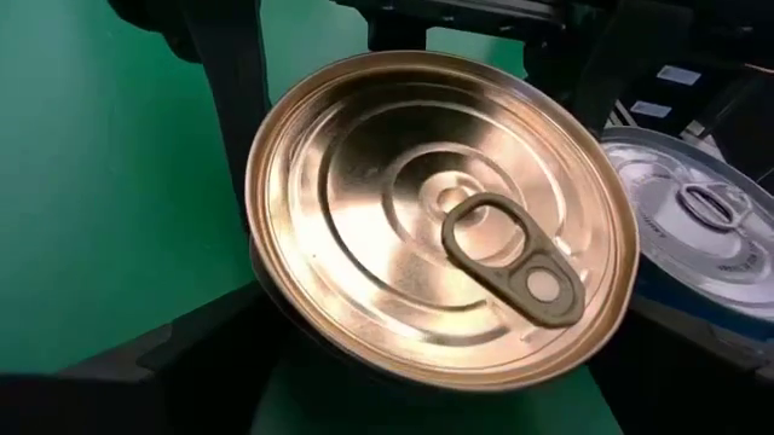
Q1. Edge to edge, how wide is the can seen at (x=442, y=218)? Use a full sentence.
A1. To fit around the can seen at (x=442, y=218), the fingers should spread 8.0 cm.

Q2. What depth would a depth sensor at the camera report for the can seen at (x=442, y=218)? Use a full sentence.
A2. The can seen at (x=442, y=218) has a depth from the camera of 8.1 cm.

